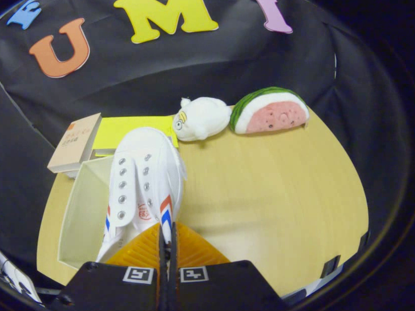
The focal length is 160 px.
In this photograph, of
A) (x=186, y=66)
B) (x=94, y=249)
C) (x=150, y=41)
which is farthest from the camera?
(x=186, y=66)

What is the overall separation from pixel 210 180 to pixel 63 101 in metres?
0.763

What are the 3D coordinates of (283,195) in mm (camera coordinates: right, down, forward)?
(208, 116, 385)

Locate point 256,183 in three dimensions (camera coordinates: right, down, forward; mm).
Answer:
(133, 84, 419)

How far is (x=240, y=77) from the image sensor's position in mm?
665

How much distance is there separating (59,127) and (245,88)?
1002mm

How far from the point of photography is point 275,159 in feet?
1.537

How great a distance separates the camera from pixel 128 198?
135 mm

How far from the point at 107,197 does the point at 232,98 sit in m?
0.715

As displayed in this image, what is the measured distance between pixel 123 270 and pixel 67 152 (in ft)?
1.719

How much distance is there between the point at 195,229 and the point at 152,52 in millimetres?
698

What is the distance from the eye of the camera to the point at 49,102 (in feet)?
1.480

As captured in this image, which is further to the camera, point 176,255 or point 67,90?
point 67,90

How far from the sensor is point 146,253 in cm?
8.3

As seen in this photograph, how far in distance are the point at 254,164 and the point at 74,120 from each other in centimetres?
83.4

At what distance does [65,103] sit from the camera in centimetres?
50.5

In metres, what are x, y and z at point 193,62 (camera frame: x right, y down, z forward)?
(-0.032, -0.440, 0.566)

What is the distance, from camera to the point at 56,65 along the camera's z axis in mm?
340

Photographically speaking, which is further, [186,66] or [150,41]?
[186,66]

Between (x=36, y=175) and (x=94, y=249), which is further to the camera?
(x=36, y=175)

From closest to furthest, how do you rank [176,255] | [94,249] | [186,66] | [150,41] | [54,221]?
[176,255]
[94,249]
[54,221]
[150,41]
[186,66]

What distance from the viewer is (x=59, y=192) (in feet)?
1.363

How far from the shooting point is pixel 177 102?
2.301 ft
